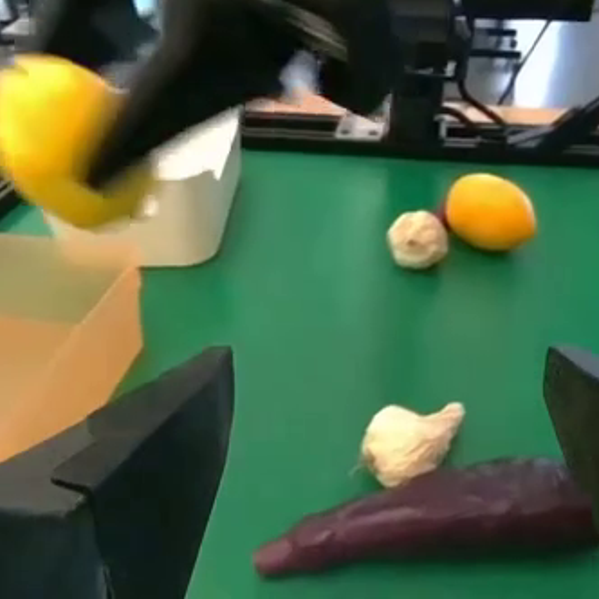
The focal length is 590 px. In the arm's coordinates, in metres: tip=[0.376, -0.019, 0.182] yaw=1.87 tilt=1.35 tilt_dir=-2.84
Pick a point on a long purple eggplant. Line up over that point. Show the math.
Long purple eggplant: pixel (498, 507)
Going straight down, the gripper lands: below the picture
Gap right in the picture ≈ 0.059 m
Gap up in the picture ≈ 0.076 m
Picture right, in the arm's axes = (cos(yaw), sin(yaw)) = (cos(1.87), sin(1.87)) = (-0.295, 0.956)
Picture up, in the arm's axes = (-sin(yaw), cos(yaw)) = (-0.956, -0.295)
Move = gap right × picture right + gap up × picture up = 0.059 × (-0.295, 0.956) + 0.076 × (-0.956, -0.295) = (-0.090, 0.034) m
Target = tip + move = (0.376, -0.019) + (-0.090, 0.034) = (0.286, 0.015) m
Length of the move = √((-0.090)² + 0.034²) = 0.096 m
Lined up before the move (within 0.02 m)? 0.096 ≥ 0.02, so no
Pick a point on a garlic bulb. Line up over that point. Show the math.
Garlic bulb: pixel (406, 444)
Going straight down, the gripper lands: below the picture
Gap right in the picture ≈ 0.023 m
Gap up in the picture ≈ 0.113 m
Picture right, in the arm's axes = (cos(yaw), sin(yaw)) = (cos(1.87), sin(1.87)) = (-0.295, 0.956)
Picture up, in the arm's axes = (-sin(yaw), cos(yaw)) = (-0.956, -0.295)
Move = gap right × picture right + gap up × picture up = 0.023 × (-0.295, 0.956) + 0.113 × (-0.956, -0.295) = (-0.115, -0.011) m
Target = tip + move = (0.376, -0.019) + (-0.115, -0.011) = (0.261, -0.030) m
Length of the move = √((-0.115)² + (-0.011)²) = 0.116 m
Lined up before the move (within 0.02 m)? 0.116 ≥ 0.02, so no
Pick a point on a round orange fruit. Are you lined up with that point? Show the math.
Round orange fruit: pixel (489, 213)
Going straight down, the gripper lands: below the picture
Gap right in the picture ≈ 0.107 m
Gap up in the picture ≈ 0.329 m
Picture right, in the arm's axes = (cos(yaw), sin(yaw)) = (cos(1.87), sin(1.87)) = (-0.295, 0.956)
Picture up, in the arm's axes = (-sin(yaw), cos(yaw)) = (-0.956, -0.295)
Move = gap right × picture right + gap up × picture up = 0.107 × (-0.295, 0.956) + 0.329 × (-0.956, -0.295) = (-0.346, 0.005) m
Target = tip + move = (0.376, -0.019) + (-0.346, 0.005) = (0.030, -0.014) m
Length of the move = √((-0.346)² + 0.005²) = 0.346 m
Lined up (within 0.02 m)? 0.346 ≥ 0.02, so no
